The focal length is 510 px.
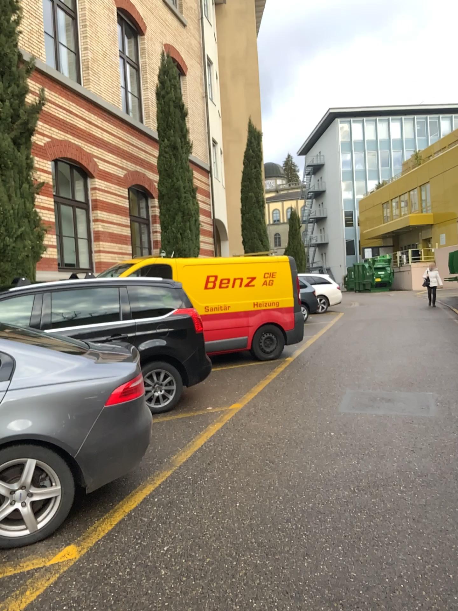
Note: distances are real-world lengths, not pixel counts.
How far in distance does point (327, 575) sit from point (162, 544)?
952 millimetres

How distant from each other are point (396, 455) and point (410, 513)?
2.81 ft

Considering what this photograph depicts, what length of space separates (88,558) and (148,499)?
0.72 m

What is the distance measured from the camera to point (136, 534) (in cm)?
307

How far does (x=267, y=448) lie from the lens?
431 cm

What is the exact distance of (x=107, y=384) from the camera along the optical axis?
340cm

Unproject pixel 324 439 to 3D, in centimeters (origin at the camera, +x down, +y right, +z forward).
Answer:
(121, 83, 442)

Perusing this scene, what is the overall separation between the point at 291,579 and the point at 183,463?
1.69 metres

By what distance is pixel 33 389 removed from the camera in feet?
10.3

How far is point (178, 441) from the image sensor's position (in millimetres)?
4609

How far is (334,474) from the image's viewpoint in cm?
378

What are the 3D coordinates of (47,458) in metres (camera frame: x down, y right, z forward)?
(0.99, -1.12, 3.18)

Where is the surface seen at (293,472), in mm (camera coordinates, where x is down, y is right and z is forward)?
(1310, 494, 3854)

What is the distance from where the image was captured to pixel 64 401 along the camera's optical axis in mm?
3205

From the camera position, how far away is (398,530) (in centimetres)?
302

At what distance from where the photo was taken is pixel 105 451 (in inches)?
133
